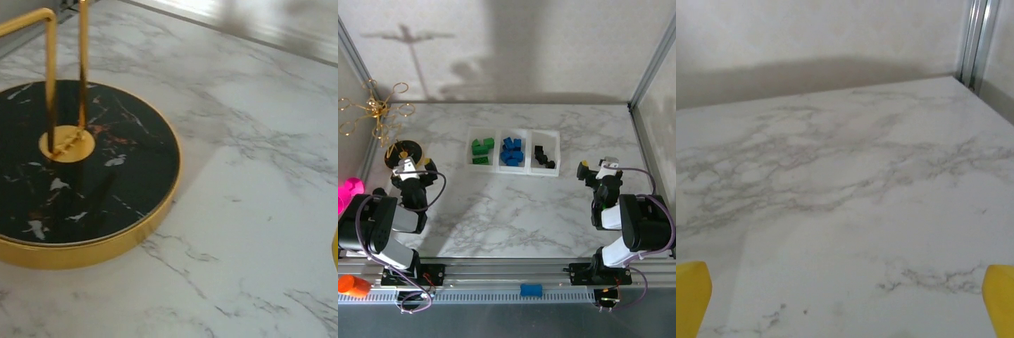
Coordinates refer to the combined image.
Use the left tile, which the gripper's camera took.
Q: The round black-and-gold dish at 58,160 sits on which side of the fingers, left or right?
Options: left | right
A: left
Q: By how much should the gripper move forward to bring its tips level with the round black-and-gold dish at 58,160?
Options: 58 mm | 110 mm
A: 110 mm
